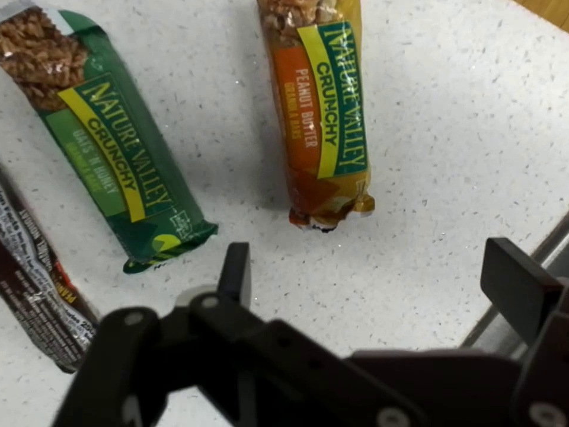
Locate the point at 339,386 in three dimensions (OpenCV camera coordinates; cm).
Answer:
(1.0, 3.1, 7.7)

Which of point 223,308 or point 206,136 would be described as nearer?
point 223,308

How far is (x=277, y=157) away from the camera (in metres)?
0.225

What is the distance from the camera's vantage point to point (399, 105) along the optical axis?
0.711 feet

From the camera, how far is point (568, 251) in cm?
25.3

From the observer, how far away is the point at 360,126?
19.3 centimetres

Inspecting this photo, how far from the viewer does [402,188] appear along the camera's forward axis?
0.235 metres

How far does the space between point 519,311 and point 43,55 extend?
0.686 feet

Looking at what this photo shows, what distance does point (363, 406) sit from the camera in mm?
72

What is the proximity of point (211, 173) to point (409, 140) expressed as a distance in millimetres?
104

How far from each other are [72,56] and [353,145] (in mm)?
127

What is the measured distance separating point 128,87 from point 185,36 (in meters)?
0.035

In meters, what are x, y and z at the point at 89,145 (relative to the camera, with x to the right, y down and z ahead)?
(-0.088, -0.031, 0.195)

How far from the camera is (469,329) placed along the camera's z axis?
0.277m

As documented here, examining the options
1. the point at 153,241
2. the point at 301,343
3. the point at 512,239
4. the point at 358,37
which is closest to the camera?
the point at 301,343

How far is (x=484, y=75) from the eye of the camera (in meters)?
0.212

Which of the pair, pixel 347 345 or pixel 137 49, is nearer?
pixel 137 49

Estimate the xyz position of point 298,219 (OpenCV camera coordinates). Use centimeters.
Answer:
(0.7, 0.3, 21.7)

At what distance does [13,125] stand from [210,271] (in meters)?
0.124

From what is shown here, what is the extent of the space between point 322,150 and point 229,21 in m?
0.073

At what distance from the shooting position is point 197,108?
0.698 feet

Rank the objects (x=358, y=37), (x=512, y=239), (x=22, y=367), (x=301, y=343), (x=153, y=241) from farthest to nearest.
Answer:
(x=22, y=367), (x=512, y=239), (x=153, y=241), (x=358, y=37), (x=301, y=343)
